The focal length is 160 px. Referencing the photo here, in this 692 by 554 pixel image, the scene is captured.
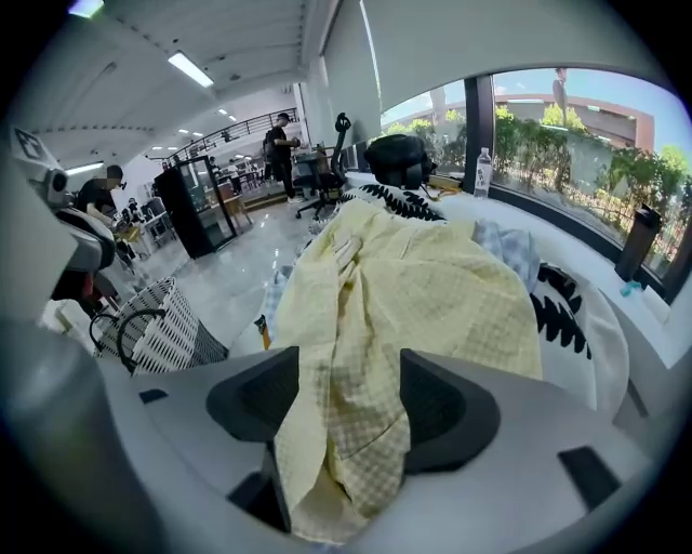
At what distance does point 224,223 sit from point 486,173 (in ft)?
7.722

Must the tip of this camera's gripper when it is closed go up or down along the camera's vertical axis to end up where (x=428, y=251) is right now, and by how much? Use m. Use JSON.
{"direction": "up", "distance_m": 0.074}

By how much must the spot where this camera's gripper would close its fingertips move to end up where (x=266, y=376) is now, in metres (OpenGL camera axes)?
(-0.030, 0.005, 0.044)

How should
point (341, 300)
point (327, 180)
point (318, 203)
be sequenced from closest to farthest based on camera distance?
point (341, 300)
point (327, 180)
point (318, 203)

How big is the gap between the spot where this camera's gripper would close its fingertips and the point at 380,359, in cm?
4.1

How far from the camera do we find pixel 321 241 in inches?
11.42

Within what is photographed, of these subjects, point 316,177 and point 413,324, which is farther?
point 316,177

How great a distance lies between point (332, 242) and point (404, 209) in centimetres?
23.2

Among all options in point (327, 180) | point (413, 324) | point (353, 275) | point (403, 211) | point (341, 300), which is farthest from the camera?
point (327, 180)

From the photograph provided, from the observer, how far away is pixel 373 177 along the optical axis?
4.633ft

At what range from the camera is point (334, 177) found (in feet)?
5.443

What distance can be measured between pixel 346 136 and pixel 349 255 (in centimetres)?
229.6

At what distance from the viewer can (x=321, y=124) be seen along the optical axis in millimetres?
2192

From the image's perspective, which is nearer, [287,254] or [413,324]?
[413,324]

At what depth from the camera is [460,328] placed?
4.07 inches

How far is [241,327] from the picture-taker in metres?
0.701

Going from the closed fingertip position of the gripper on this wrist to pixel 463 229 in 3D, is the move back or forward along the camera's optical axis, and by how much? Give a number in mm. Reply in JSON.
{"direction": "forward", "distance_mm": 55}

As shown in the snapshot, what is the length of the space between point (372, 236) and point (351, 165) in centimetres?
239.6

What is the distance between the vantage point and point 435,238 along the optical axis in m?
0.173

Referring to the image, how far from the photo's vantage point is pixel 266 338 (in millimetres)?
337

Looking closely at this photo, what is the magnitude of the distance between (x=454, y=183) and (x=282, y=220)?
6.370ft

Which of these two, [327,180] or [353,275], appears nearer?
[353,275]

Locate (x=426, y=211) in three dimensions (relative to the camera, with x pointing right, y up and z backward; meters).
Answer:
(0.198, 0.149, -0.368)

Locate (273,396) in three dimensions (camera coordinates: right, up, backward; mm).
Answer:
(-36, -61, -64)

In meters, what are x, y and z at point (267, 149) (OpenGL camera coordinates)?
(-1.363, 2.096, -2.268)

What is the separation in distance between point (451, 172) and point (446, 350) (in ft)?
3.581

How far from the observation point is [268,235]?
64.85 inches
